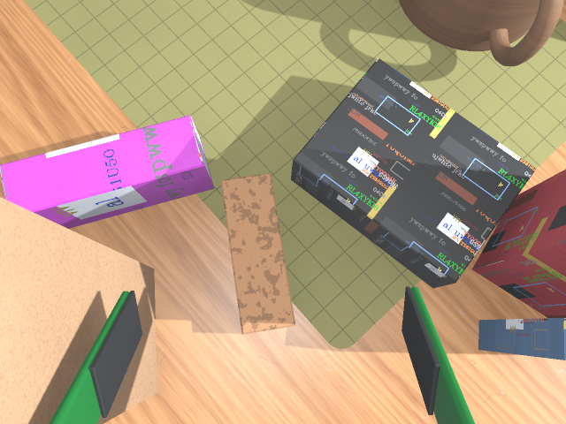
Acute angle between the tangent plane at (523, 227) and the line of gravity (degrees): 0°
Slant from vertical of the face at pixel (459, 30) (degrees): 3°
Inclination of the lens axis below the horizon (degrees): 77°
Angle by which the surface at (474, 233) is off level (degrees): 0°
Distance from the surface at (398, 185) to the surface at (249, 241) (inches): 3 inches
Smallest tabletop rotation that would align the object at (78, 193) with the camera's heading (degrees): 70°
